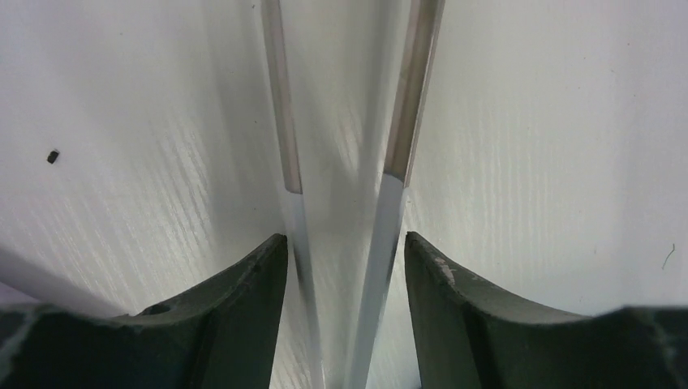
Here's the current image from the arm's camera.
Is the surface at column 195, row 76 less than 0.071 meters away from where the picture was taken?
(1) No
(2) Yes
1
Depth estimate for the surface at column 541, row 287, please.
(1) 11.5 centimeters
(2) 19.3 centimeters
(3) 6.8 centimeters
2
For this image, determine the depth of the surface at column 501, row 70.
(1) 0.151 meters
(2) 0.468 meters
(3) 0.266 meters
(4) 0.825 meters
1
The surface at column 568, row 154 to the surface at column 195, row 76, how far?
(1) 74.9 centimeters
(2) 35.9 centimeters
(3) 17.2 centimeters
3
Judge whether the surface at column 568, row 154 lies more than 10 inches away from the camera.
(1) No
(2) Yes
1
